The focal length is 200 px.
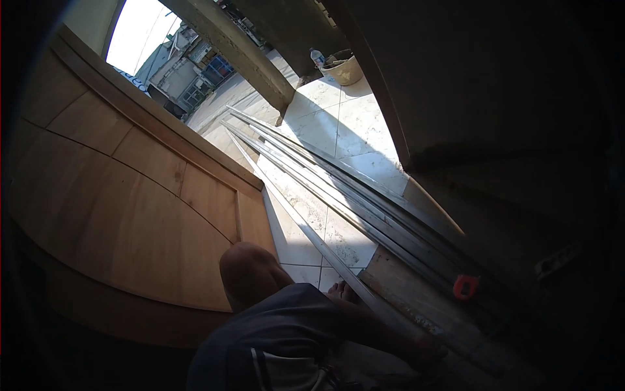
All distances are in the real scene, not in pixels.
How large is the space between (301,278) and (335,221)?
27.3cm

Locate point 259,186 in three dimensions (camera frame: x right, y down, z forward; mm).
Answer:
(-328, -58, 1147)

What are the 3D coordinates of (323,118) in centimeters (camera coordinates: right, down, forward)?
(5.8, -50.9, 124.0)

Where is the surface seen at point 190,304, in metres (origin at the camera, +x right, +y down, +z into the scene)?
(-0.315, 0.274, 0.380)

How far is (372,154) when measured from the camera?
87.1 centimetres

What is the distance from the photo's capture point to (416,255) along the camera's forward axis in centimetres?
55.8

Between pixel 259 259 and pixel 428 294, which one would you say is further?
pixel 428 294

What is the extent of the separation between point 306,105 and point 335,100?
0.264m

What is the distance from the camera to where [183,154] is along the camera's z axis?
68.8 cm

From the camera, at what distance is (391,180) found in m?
0.734

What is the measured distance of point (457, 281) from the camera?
417mm

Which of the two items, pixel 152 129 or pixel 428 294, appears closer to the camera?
pixel 428 294

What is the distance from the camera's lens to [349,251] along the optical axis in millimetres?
723

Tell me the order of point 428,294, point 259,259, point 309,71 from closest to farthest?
point 259,259 → point 428,294 → point 309,71

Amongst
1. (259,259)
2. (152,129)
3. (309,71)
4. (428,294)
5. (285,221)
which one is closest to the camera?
(259,259)

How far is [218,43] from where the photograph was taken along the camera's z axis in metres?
1.051

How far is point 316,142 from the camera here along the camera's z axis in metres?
1.144

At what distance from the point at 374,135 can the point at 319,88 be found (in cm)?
82.9

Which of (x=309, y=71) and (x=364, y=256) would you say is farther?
(x=309, y=71)

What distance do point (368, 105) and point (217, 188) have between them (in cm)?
93.6

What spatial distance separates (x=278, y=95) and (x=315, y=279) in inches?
57.18

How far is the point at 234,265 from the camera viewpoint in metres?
0.384

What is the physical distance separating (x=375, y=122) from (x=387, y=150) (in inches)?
8.95
